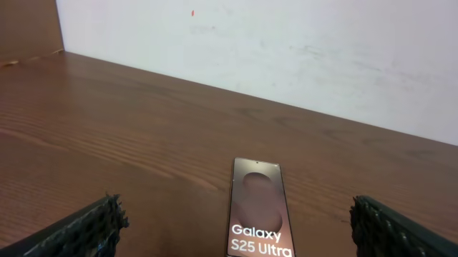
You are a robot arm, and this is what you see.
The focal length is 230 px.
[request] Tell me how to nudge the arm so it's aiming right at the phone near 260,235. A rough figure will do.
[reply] Go 3cm right and 15cm down.
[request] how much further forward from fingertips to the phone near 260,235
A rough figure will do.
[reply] 11cm more.
